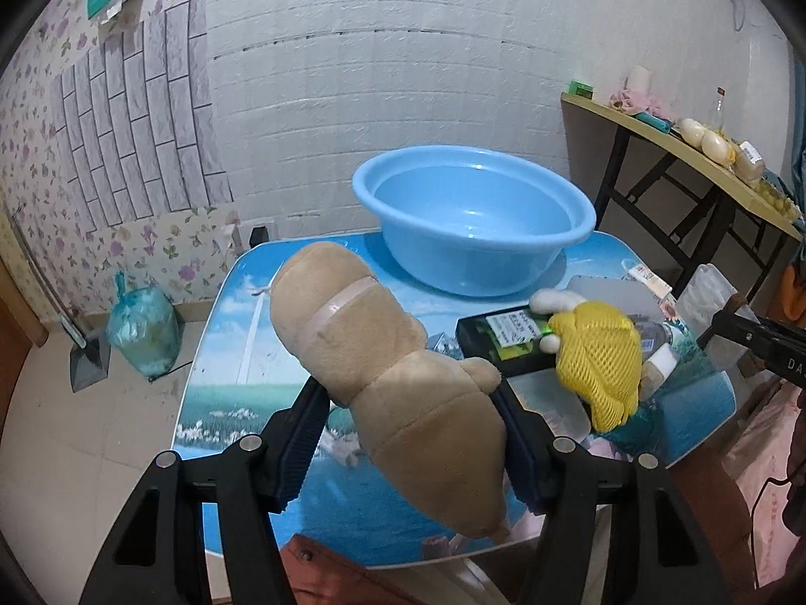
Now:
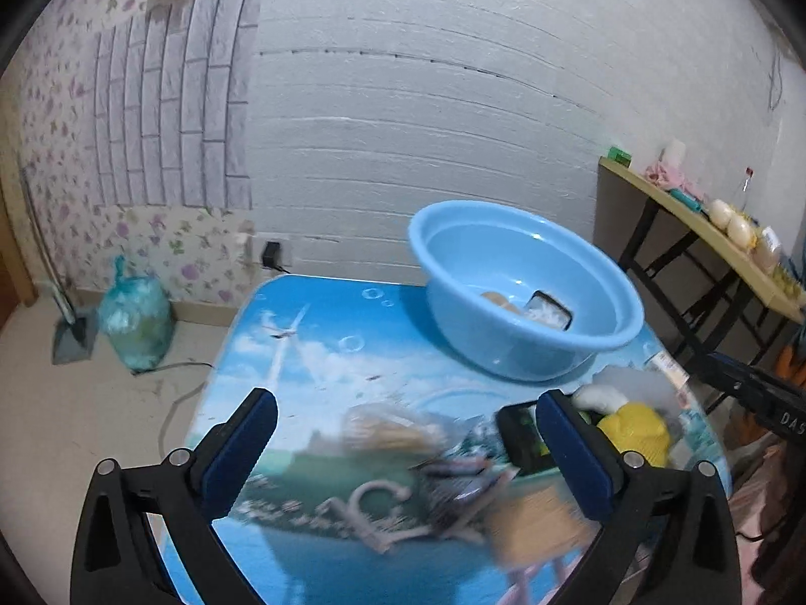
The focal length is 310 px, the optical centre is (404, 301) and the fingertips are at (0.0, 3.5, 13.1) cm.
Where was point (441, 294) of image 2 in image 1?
[388, 227]
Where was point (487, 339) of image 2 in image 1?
[442, 261]
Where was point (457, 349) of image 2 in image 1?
[418, 278]
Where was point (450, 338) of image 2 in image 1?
[409, 269]
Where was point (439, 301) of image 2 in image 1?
[388, 235]
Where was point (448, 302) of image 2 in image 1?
[393, 232]
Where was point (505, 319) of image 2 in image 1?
[450, 233]
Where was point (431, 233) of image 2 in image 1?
[378, 181]
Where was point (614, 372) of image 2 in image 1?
[582, 281]
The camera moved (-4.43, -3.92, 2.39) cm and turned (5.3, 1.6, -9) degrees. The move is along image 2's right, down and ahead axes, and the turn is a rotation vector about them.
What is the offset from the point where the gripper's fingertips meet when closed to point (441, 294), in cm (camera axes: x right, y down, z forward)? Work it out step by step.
In image 1: (388, 227)
Lens distortion: small
Without the rotation = (388, 227) rotated by (-5.3, -1.6, 9) degrees = (389, 254)
Disparity in x = 389 - 441 = -52 px
Pixels from centre = 389 - 404 = -15 px
Depth = (focal length · move right - pixels from centre · move ahead) / disparity = (310 · (-4.43) - (-15) · 2.39) / (-52) = (-1373.3 - (-35.85)) / (-52) = -1337.45 / (-52) = 25.7 cm
Right of the camera = (x - centre x) · depth / focal length = (441 - 404) · 25.7 / 310 = 3.1 cm
Down from the camera = (y - centre y) · depth / focal length = (294 - 301) · 25.7 / 310 = -0.6 cm
Offset = (right, down, depth) - fingertips = (3.1, -0.6, 25.7) - (0.0, 3.5, 13.1) = (3.1, -4.1, 12.6) cm
Is that point where the fingertips would close? no
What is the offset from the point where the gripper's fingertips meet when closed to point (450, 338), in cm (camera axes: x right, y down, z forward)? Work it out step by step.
In image 1: (409, 269)
Lens distortion: small
Without the rotation = (409, 269) rotated by (-5.3, -1.6, 9) degrees = (403, 298)
Disparity in x = 403 - 450 = -47 px
Pixels from centre = 403 - 404 = -1 px
Depth = (focal length · move right - pixels from centre · move ahead) / disparity = (310 · (-4.43) - (-1) · 2.39) / (-47) = (-1373.3 - (-2.39)) / (-47) = -1370.91 / (-47) = 29.2 cm
Right of the camera ≈ 4.4 cm
Down from the camera ≈ 3.6 cm
Offset = (right, down, depth) - fingertips = (4.4, 3.6, 29.2) - (0.0, 3.5, 13.1) = (4.4, 0.1, 16.1) cm
Is that point where the fingertips would close? no
